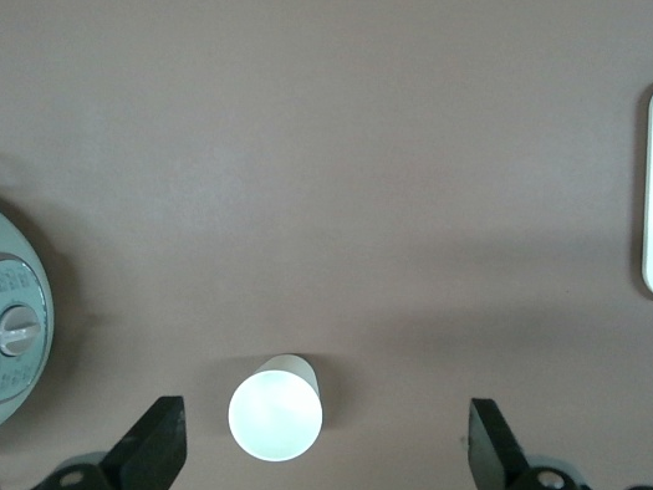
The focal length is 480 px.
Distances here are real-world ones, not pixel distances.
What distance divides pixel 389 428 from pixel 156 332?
0.821 feet

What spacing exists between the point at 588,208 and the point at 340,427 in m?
0.329

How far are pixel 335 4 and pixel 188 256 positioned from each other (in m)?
0.280

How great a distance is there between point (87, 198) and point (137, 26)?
0.170m

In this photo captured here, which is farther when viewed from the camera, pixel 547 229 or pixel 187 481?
pixel 187 481

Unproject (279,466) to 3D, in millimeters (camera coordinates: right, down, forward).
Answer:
(-47, 223, 488)

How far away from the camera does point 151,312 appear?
0.482 m

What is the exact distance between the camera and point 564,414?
472 mm

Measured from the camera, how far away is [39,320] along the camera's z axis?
0.431 metres

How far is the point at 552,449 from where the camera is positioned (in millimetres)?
475

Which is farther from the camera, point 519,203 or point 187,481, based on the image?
point 187,481

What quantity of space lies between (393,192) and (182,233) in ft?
0.684

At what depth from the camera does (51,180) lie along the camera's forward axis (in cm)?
47.7

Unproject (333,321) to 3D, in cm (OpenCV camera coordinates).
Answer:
(0.8, 7.5, 47.6)

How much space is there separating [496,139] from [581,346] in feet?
0.734

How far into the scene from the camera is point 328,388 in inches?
18.89

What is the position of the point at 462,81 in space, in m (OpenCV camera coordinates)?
(0.131, -0.158, 0.456)

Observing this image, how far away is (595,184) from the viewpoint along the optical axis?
0.458 meters

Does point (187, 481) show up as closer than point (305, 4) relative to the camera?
No

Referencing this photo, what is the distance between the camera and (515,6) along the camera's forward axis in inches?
17.72

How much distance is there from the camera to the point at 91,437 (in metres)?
0.492
